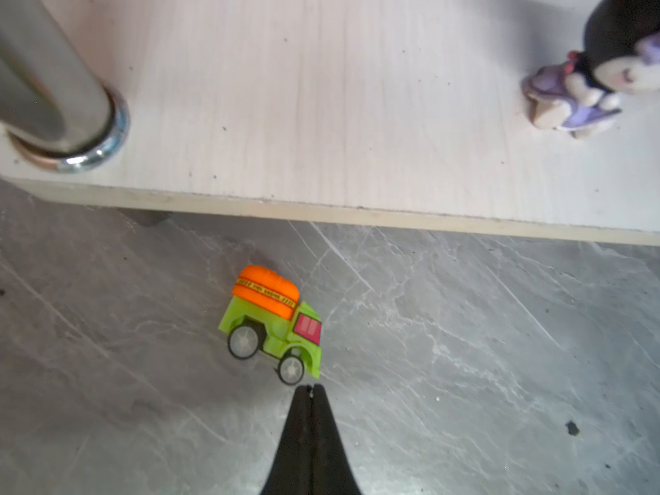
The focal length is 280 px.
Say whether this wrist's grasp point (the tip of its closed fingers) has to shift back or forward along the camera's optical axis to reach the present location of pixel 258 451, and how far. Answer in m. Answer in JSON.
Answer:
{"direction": "forward", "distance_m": 0.035}

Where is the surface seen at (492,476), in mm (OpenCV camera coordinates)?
(86, 114, 157)

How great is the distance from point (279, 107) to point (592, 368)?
23.5 centimetres

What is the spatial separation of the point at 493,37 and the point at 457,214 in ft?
0.279

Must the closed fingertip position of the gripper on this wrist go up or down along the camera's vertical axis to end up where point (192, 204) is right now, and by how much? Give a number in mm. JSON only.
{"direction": "up", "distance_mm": 62}

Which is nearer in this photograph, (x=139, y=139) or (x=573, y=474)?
(x=139, y=139)

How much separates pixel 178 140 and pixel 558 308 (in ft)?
0.760

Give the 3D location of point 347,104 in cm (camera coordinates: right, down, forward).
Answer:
(0.6, -4.9, 10.2)

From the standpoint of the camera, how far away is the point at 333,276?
15.6 cm

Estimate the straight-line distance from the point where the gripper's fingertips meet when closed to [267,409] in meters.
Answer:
0.052

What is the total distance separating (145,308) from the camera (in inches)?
5.05

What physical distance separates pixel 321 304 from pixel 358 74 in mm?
102

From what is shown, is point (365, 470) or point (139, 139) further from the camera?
point (365, 470)

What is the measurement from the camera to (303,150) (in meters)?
0.094

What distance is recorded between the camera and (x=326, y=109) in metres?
0.099

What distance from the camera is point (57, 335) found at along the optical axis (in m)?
0.117

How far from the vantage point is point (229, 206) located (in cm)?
9.0

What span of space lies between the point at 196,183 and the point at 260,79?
0.042 m

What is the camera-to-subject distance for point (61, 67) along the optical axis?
58 millimetres

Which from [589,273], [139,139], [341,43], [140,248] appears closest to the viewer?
[139,139]

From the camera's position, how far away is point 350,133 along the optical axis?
0.327 feet

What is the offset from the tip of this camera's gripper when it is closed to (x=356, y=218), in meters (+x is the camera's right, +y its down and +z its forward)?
(0.017, -0.059, 0.007)

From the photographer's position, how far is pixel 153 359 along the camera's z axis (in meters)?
0.125

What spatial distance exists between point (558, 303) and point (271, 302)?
0.187 m

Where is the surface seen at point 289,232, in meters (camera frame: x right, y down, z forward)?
(-0.024, -0.008, 0.154)

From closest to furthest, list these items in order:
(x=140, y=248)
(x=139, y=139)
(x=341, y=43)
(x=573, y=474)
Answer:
(x=139, y=139)
(x=341, y=43)
(x=140, y=248)
(x=573, y=474)

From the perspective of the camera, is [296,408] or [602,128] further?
[602,128]
